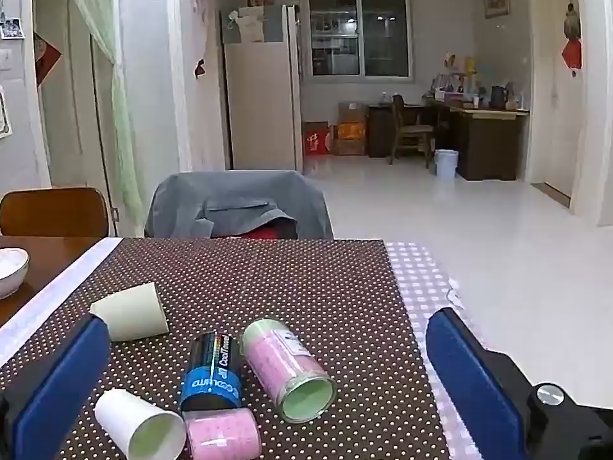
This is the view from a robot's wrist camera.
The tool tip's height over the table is 28.3 cm.
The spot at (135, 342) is 0.0 cm above the table.
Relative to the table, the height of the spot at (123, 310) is 5.8 cm.
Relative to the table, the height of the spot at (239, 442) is 4.5 cm.
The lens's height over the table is 36.0 cm.
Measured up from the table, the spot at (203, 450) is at 4.9 cm.
